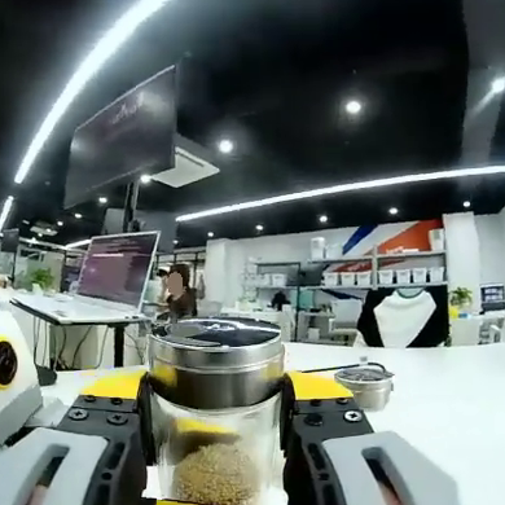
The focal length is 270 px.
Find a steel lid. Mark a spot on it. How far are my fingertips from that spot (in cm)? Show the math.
Where the fingertips would meet: pixel (239, 362), depth ≈ 12.8 cm
Steel lid: pixel (190, 342), depth ≈ 9.0 cm
Forward = object depth - fingertip depth = 9.0 - 12.8 = -3.8 cm
Right of the fingertips ≈ -2.0 cm
Down from the fingertips ≈ -2.4 cm
Total distance = √(forward² + right² + down²) = √((-3.8)² + (-2.0)² + (-2.4)²) = 4.9 cm
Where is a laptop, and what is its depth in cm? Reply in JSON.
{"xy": [117, 267], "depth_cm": 80.1}
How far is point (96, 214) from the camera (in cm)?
536.4
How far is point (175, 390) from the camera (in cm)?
8.4
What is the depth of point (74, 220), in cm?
546.6
